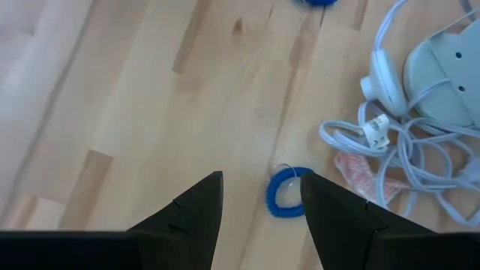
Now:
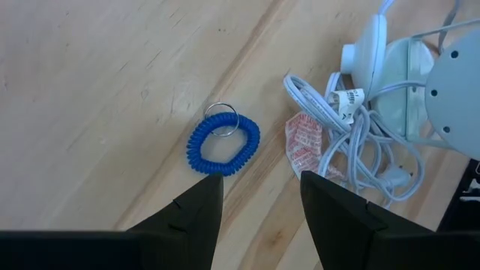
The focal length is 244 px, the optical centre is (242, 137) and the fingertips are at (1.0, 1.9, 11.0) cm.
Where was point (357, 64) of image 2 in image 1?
[376, 92]
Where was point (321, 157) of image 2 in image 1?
[375, 178]
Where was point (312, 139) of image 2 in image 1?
[361, 166]
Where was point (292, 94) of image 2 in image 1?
[326, 140]
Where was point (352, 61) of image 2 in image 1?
[371, 90]
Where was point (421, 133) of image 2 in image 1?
out of view
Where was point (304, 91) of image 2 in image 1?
[334, 135]
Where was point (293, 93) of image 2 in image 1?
[327, 139]
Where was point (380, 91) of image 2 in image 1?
[416, 99]
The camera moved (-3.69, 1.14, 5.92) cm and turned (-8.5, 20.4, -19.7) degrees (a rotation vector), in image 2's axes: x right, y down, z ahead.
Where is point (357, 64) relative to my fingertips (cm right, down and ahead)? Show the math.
Match in image 1: (376, 92)
Lens distortion: small
With the camera's turn undone = (376, 92) rotated by (8.5, -20.4, 19.7) degrees = (293, 92)
Parallax in x = 293 − 357 = -64 px
Pixels from centre = 293 − 242 = 51 px
Depth = (focal length × move right − pixels from centre × move ahead) ÷ parallax = (244 × (-3.69) − 51 × 5.92) ÷ (-64) = (-900.36 − 301.92) ÷ (-64) = -1202.28 ÷ (-64) = 18.8 cm
Right of the camera = (x − centre x) × depth ÷ focal length = (357 − 242) × 18.8 ÷ 244 = 8.9 cm
Down from the camera = (y − centre y) × depth ÷ focal length = (64 − 137) × 18.8 ÷ 244 = -5.6 cm
Offset = (right, down, depth) − fingertips = (8.9, -5.6, 18.8) − (1.0, 1.9, 11.0) = (7.9, -7.5, 7.8) cm
Would the fingertips close on that exact spot? no
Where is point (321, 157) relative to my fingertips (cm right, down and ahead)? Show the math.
Match in image 1: (375, 178)
Lens distortion: small
With the camera's turn undone = (375, 178) rotated by (8.5, -20.4, 19.7) degrees = (264, 163)
Parallax in x = 264 − 321 = -57 px
Pixels from centre = 264 − 242 = 22 px
Depth = (focal length × move right − pixels from centre × move ahead) ÷ parallax = (244 × (-3.69) − 22 × 5.92) ÷ (-57) = (-900.36 − 130.24) ÷ (-57) = -1030.6 ÷ (-57) = 18.1 cm
Right of the camera = (x − centre x) × depth ÷ focal length = (321 − 242) × 18.1 ÷ 244 = 5.9 cm
Down from the camera = (y − centre y) × depth ÷ focal length = (157 − 137) × 18.1 ÷ 244 = 1.5 cm
Offset = (right, down, depth) − fingertips = (5.9, 1.5, 18.1) − (1.0, 1.9, 11.0) = (4.9, -0.4, 7.1) cm
Would the fingertips close on that exact spot? no
